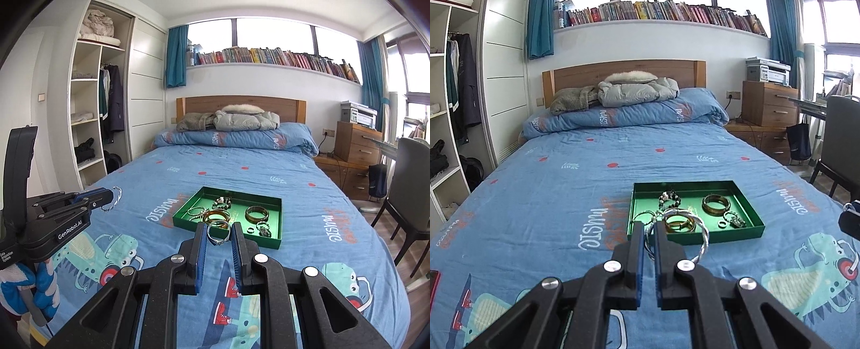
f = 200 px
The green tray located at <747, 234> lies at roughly thirty-eight centimetres from the camera.
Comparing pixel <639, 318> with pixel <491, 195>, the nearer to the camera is pixel <639, 318>.
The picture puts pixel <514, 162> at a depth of ninety-one centimetres.
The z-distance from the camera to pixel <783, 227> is forty centimetres.
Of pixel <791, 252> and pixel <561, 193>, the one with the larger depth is pixel <561, 193>.
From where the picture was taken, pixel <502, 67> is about one hundred twenty centimetres away.
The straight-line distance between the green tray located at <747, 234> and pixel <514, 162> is one hundred seven centimetres.
